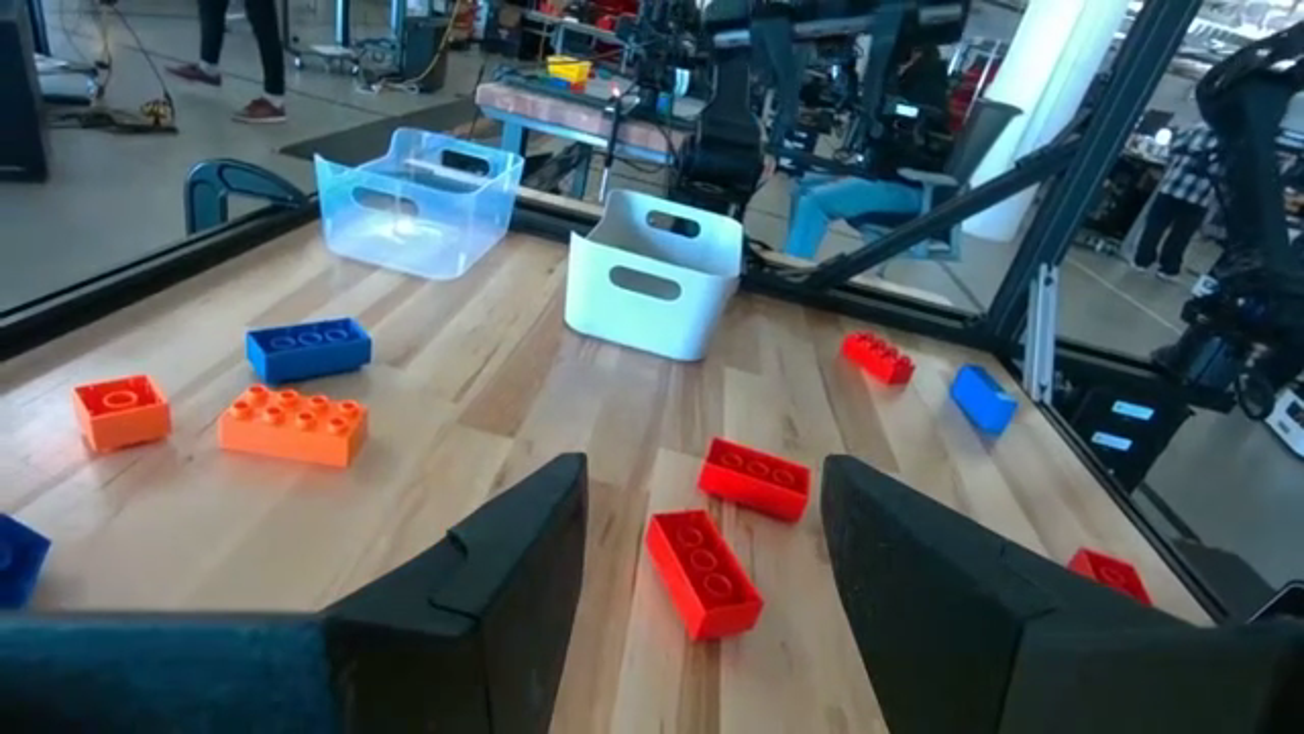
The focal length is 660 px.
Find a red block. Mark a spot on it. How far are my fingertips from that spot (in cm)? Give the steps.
Where the fingertips would meet: at (717, 488), depth ≈ 11.0 cm
Red block: at (703, 571), depth ≈ 31.2 cm
Ahead = object depth − fingertip depth = 31.2 − 11.0 = 20.2 cm
Right of the fingertips ≈ 1.2 cm
Down from the fingertips ≈ 7.5 cm
Distance = √(ahead² + right² + down²) = √(20.2² + 1.2² + 7.5²) = 21.6 cm
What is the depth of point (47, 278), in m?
2.017
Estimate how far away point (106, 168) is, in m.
2.866
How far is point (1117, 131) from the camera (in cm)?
62.7
